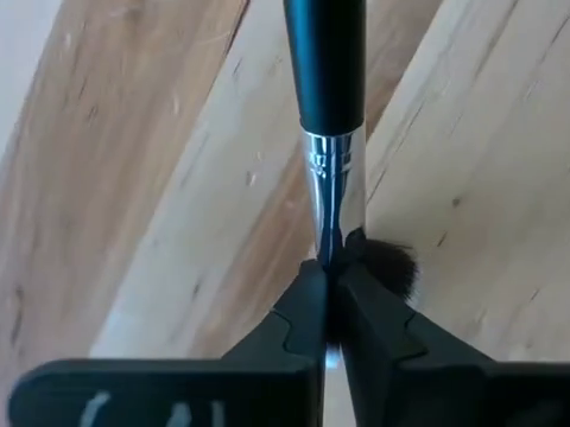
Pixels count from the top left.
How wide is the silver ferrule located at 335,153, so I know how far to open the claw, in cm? 1.1 centimetres
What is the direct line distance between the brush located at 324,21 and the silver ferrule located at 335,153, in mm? 22 millimetres
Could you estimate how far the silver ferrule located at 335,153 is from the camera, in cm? 7.1 centimetres
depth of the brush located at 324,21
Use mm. 57 millimetres
